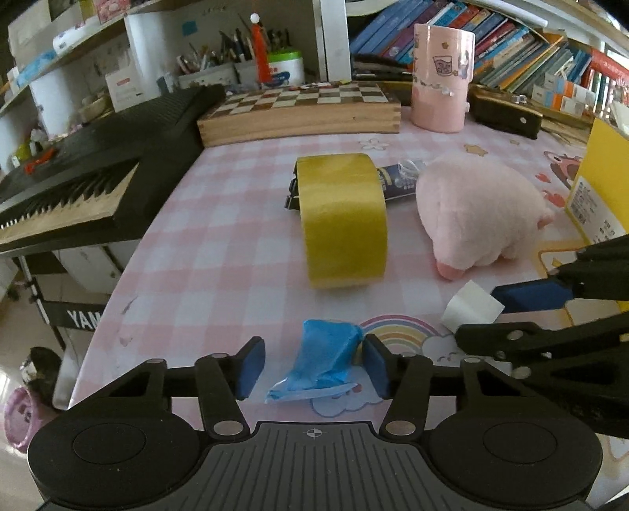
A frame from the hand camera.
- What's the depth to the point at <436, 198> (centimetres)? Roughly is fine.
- Depth: 17cm.
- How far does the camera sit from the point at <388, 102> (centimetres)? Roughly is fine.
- The depth is 34cm.
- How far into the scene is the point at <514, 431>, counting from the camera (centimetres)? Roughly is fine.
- Maybe 5cm.
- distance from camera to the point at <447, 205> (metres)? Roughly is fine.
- Close to 0.17m.
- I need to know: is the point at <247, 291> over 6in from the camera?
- yes
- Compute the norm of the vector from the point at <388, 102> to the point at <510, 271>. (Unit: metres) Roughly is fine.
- Around 0.27m.
